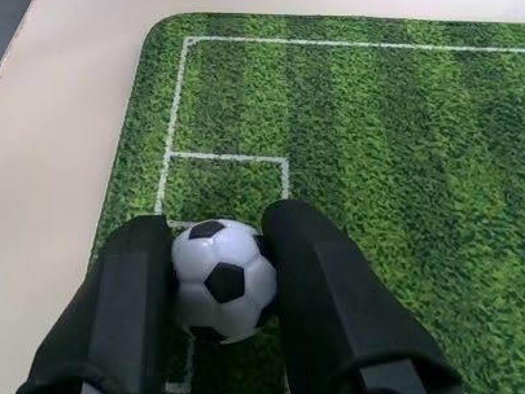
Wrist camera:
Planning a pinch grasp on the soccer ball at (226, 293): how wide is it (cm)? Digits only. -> 1.6
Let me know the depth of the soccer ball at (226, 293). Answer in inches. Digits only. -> 3.2
